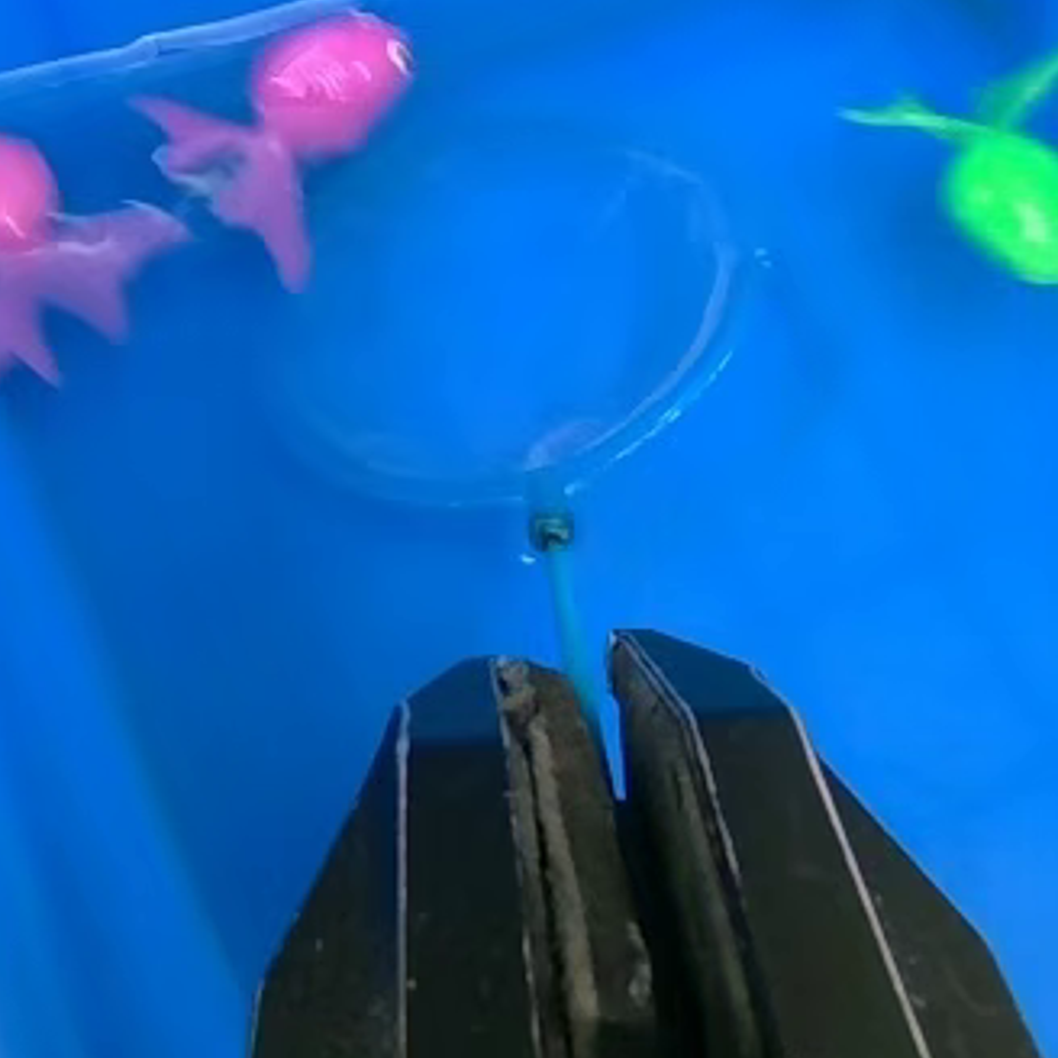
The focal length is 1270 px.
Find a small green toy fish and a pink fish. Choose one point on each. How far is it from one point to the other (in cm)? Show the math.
Small green toy fish: pixel (1011, 188), depth: about 16.8 cm
Pink fish: pixel (330, 75), depth: about 16.8 cm
Gap in the image plane: about 9.2 cm
Depth gap = 16.8 - 16.8 = 0.0 cm
Distance = sqrt(gap in the image plane^2 + depth gap^2) = sqrt(9.2^2 + 0.0^2) = 9.2 cm
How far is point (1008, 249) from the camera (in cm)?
17.0
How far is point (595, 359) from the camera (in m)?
0.169
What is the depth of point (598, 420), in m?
0.165
